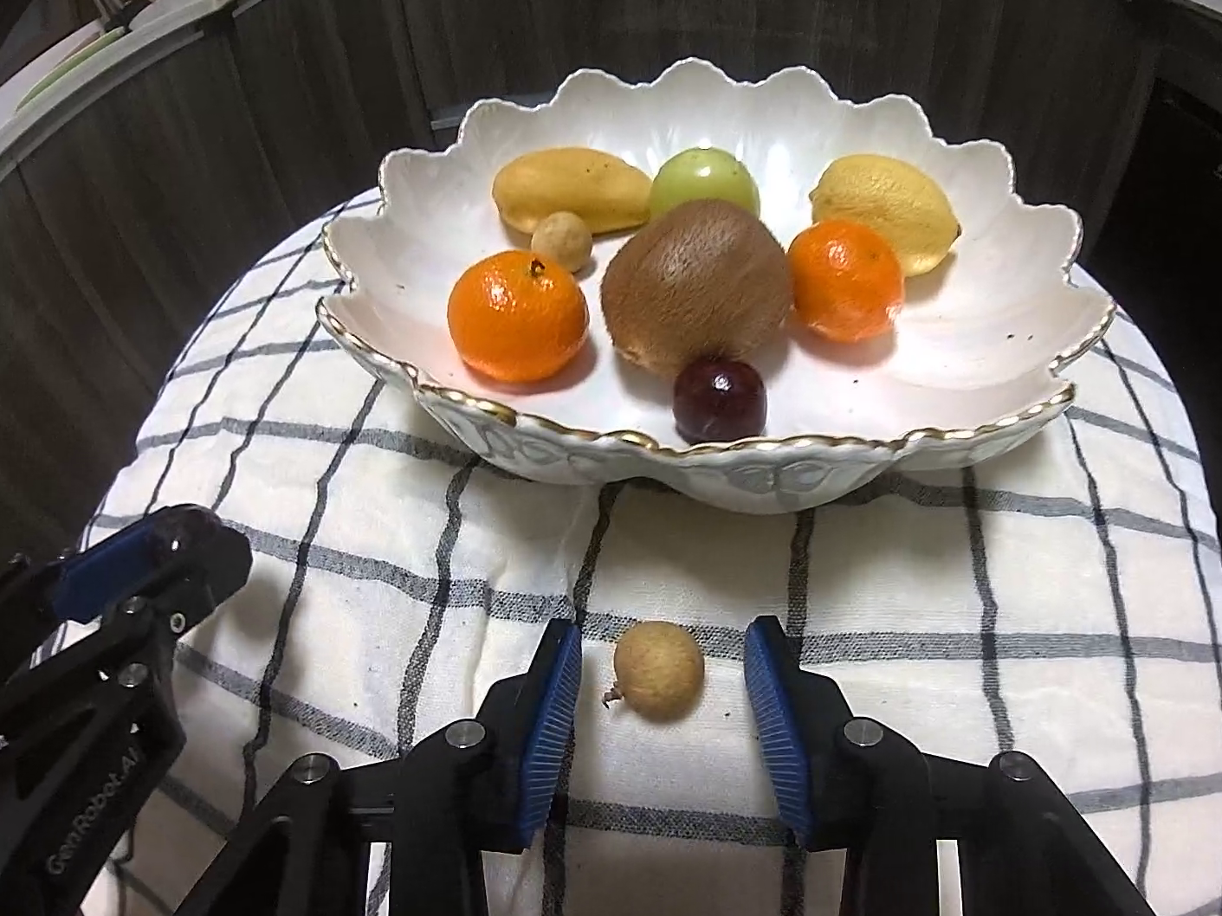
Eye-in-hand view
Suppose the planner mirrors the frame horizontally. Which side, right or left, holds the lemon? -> Left
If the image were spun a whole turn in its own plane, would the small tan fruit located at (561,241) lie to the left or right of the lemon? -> Left
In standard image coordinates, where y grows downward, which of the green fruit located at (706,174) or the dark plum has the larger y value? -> The dark plum
